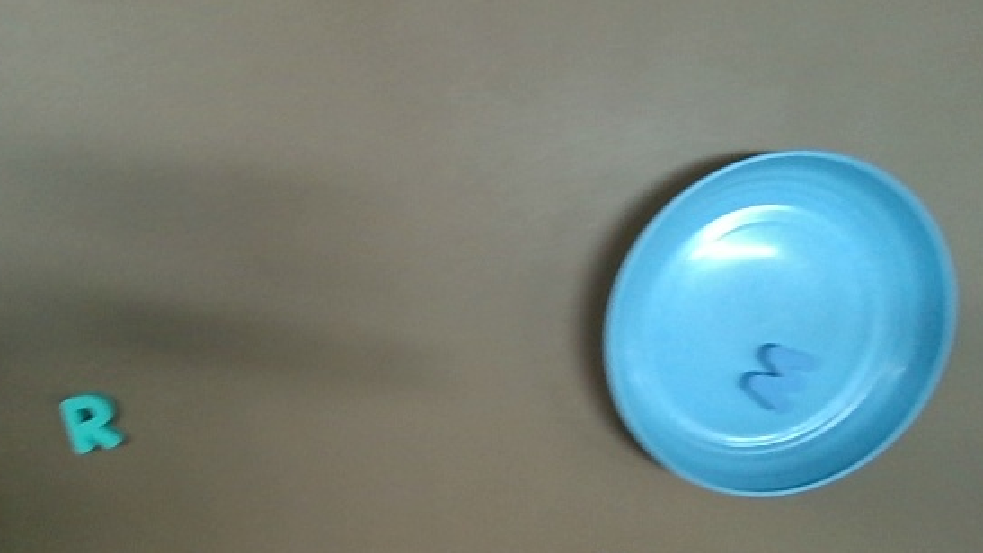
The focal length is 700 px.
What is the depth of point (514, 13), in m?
0.371
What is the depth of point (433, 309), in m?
0.400
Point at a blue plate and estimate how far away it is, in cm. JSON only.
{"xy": [782, 313], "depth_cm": 40.2}
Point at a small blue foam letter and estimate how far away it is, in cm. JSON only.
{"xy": [87, 412], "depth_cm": 40.4}
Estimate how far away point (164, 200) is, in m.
0.382
